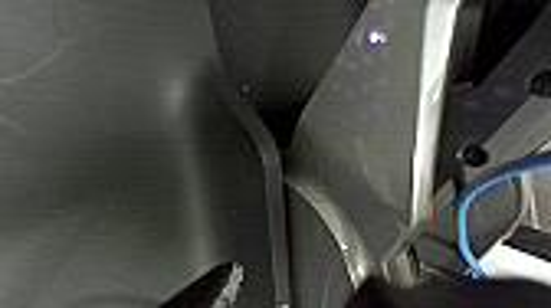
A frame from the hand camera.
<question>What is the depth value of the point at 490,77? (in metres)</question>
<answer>0.100</answer>
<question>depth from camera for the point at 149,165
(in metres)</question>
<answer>0.158</answer>
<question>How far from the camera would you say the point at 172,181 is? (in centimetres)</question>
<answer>16.4</answer>
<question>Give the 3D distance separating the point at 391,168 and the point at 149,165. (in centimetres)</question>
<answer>12.1</answer>
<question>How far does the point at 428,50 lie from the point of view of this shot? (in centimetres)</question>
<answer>10.6</answer>
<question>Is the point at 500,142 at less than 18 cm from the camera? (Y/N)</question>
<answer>Y</answer>
